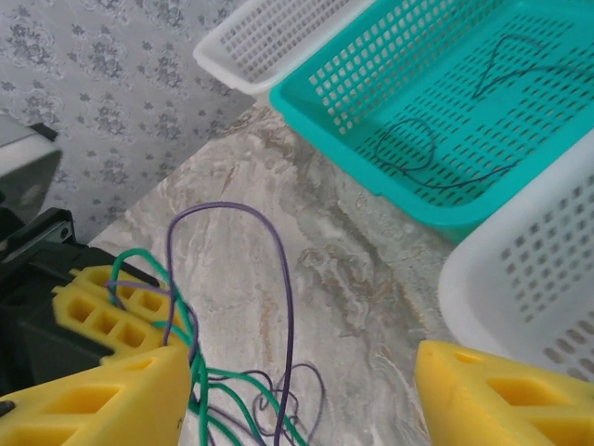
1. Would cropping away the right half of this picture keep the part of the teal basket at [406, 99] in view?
no
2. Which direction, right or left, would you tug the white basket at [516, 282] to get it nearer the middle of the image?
left
